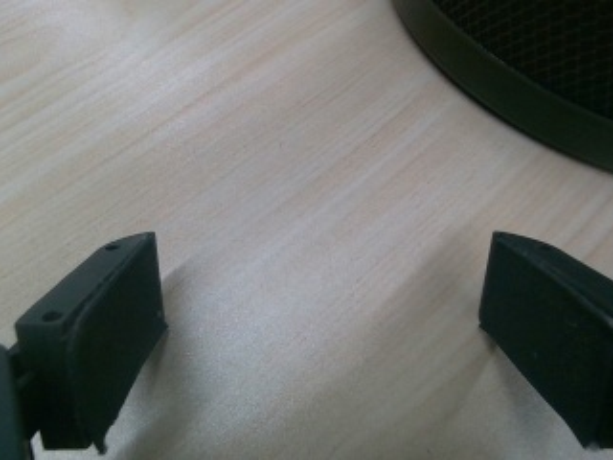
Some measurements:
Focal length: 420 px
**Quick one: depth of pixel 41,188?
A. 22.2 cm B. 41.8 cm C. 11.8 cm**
C

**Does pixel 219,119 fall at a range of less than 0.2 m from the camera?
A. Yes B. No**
A

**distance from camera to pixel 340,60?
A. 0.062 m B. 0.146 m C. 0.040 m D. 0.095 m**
B

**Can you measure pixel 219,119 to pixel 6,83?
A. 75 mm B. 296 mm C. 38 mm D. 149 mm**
A

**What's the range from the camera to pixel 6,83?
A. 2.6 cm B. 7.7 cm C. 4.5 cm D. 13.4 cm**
D

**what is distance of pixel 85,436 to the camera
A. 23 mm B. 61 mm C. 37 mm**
B

